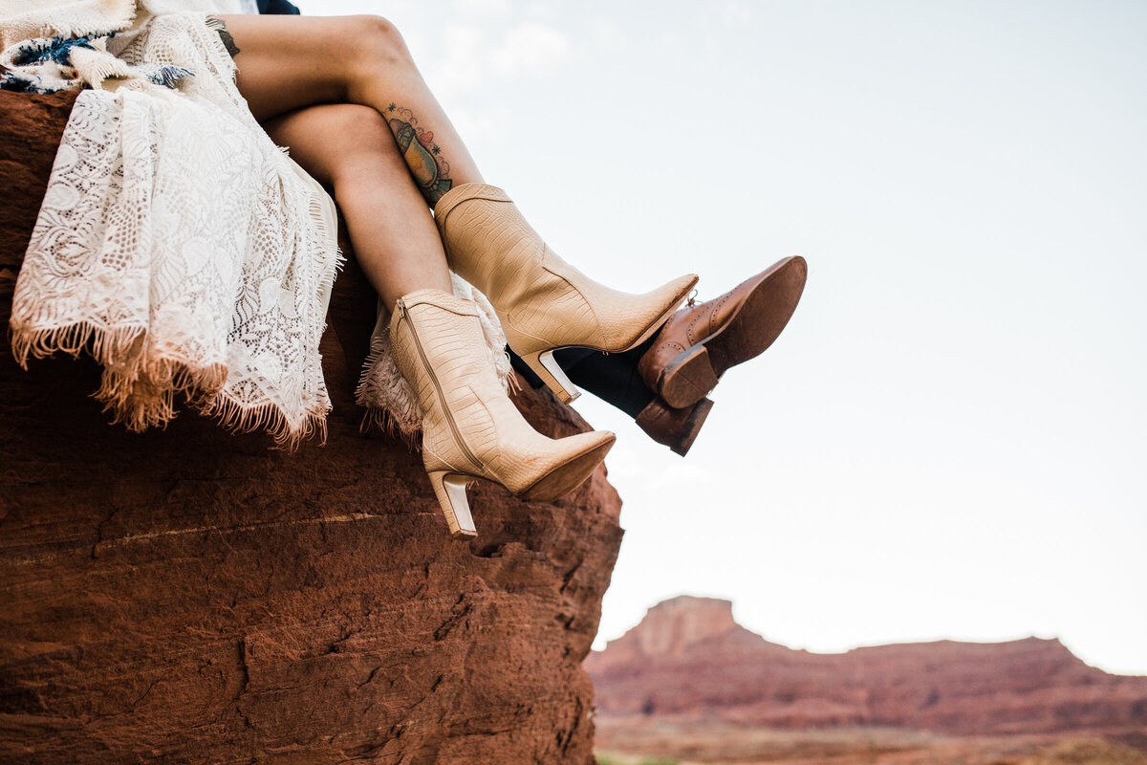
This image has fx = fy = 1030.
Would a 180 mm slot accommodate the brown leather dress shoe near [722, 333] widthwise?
Yes
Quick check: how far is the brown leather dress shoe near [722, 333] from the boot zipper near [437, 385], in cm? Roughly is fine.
Around 38 cm
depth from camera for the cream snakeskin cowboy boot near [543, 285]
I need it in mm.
Around 1292 mm
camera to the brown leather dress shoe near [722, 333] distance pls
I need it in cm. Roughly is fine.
Around 132 cm
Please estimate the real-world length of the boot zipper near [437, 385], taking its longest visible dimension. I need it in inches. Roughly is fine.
Around 8 in
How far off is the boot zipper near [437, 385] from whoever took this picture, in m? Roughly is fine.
Around 1.18 m
